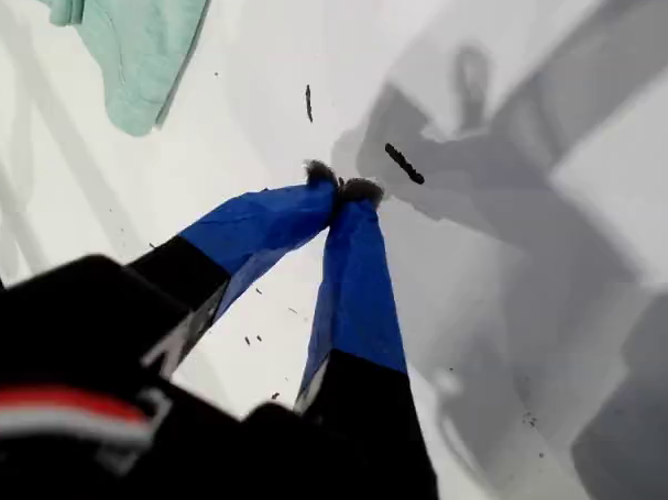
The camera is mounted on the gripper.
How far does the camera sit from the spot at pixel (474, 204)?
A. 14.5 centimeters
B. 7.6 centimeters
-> A
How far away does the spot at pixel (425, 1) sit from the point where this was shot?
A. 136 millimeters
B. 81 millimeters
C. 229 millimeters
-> A
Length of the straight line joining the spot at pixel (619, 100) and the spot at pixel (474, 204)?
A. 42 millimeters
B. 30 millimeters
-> A
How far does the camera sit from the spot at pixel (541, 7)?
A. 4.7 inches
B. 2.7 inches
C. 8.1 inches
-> A
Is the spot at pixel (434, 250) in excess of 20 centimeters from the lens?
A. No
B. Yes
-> A
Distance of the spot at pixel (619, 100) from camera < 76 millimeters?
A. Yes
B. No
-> B
